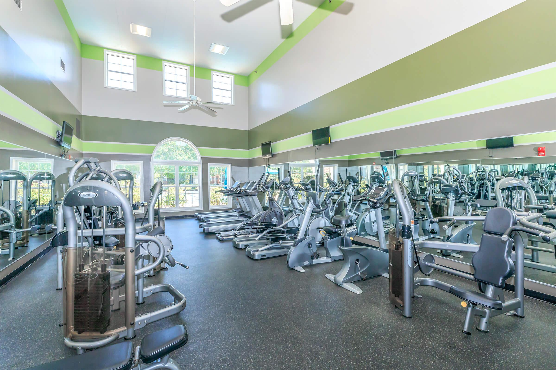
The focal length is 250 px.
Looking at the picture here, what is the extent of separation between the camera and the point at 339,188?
17.8 ft

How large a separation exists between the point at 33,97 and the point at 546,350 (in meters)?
7.75

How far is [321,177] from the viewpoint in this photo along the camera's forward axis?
6.43m

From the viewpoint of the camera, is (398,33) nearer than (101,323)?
No

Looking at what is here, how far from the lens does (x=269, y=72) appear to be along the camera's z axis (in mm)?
8789

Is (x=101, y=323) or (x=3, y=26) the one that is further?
(x=3, y=26)

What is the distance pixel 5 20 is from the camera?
144 inches

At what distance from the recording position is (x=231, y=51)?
8562 mm

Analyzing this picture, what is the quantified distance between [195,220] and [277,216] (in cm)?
457

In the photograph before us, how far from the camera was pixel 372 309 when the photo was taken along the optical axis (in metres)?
2.72

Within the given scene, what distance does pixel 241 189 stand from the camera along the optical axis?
271 inches

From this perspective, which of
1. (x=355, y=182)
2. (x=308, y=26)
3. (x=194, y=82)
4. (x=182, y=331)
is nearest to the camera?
(x=182, y=331)

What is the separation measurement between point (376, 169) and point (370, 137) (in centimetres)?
65

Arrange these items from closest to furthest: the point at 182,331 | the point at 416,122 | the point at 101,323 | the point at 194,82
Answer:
the point at 182,331 → the point at 101,323 → the point at 416,122 → the point at 194,82

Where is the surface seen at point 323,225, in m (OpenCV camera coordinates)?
(0.83, 0.73, 4.55)

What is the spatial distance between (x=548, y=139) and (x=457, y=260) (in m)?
1.91

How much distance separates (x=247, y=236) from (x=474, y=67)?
16.3 ft

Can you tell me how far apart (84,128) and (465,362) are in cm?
1044

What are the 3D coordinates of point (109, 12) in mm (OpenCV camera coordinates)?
(-4374, -4495, 6555)

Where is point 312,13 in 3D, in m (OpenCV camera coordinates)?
(0.89, -4.47, 6.56)

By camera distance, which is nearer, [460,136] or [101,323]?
[101,323]

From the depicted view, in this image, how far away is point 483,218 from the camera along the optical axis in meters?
2.81

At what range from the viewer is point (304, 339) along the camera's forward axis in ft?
7.28
